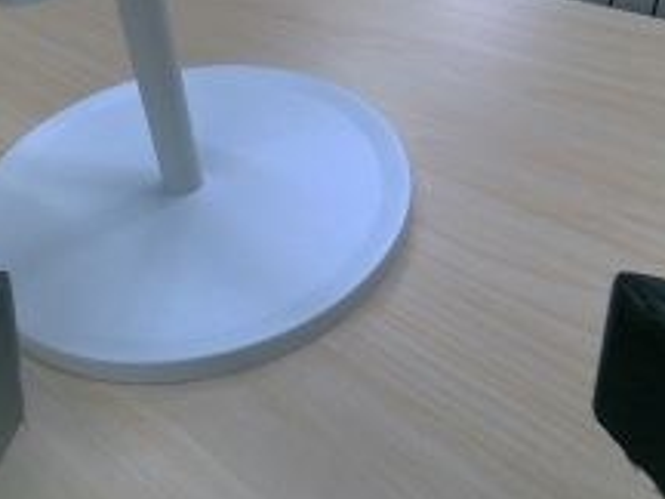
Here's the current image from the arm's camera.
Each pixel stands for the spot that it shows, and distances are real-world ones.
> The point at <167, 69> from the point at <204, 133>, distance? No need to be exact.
Roughly 3 inches.
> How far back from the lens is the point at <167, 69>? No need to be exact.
Roughly 10 inches.
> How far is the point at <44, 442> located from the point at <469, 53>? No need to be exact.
Roughly 12 inches.
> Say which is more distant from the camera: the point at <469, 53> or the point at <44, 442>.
The point at <469, 53>.
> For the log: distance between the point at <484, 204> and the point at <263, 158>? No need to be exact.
Roughly 4 inches.
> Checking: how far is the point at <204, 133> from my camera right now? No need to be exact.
Roughly 13 inches.
